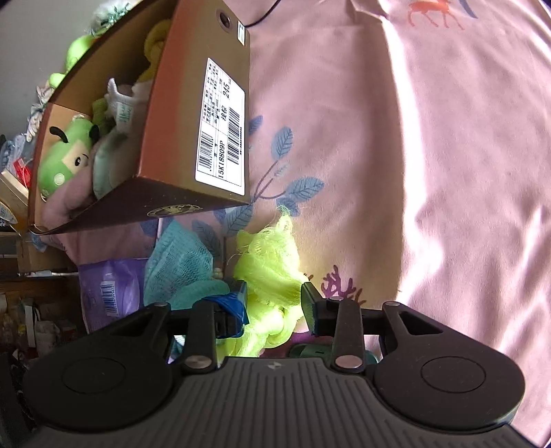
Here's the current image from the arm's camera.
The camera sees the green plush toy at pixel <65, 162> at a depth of 23.9 cm.
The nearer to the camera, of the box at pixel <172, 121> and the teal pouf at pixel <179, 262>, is the box.
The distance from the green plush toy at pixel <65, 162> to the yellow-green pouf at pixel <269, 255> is 29.7 cm.
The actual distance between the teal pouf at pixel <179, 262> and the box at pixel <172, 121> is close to 8.5 cm.
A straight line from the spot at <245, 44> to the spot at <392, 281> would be 25.3 cm long.
